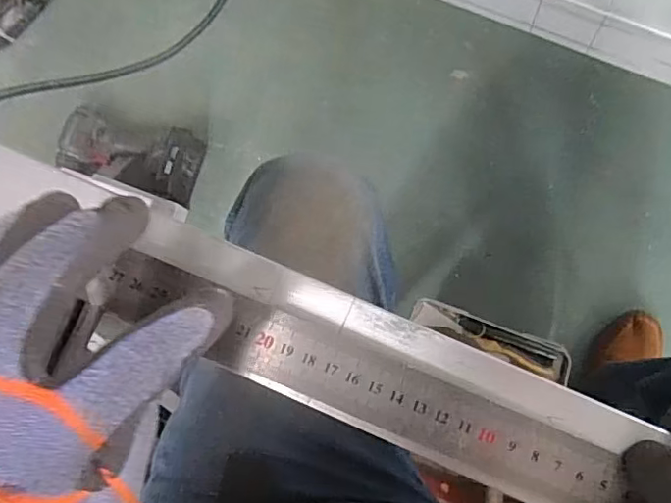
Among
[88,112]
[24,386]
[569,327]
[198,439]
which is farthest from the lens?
[88,112]

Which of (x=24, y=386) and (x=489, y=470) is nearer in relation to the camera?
(x=24, y=386)

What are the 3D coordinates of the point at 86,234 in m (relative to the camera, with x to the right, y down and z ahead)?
(-0.085, -0.005, 0.213)

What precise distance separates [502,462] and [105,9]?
1.11m

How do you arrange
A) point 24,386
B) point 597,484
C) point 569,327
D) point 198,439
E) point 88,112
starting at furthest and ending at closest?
point 88,112
point 569,327
point 198,439
point 597,484
point 24,386

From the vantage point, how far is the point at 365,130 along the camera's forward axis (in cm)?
101.8

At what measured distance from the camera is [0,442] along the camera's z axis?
0.18 meters

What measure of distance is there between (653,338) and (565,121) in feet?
1.23

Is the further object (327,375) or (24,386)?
(327,375)

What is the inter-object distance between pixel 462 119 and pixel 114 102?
60.7 cm

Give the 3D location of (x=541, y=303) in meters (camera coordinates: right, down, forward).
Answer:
(0.338, 0.085, 0.903)

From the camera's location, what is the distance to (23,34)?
1078 mm

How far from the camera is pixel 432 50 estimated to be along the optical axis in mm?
990

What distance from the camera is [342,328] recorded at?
0.808 feet

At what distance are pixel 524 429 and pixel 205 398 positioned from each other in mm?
293

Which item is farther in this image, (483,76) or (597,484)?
(483,76)

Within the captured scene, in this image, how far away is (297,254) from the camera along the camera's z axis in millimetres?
477

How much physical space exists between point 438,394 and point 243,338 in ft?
0.28

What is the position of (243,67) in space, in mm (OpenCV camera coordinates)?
(-148, -309, 1016)

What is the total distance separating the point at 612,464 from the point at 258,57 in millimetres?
930

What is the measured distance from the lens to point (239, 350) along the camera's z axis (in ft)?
0.81

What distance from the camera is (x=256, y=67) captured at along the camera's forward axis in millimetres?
1019

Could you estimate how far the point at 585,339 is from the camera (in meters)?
0.88
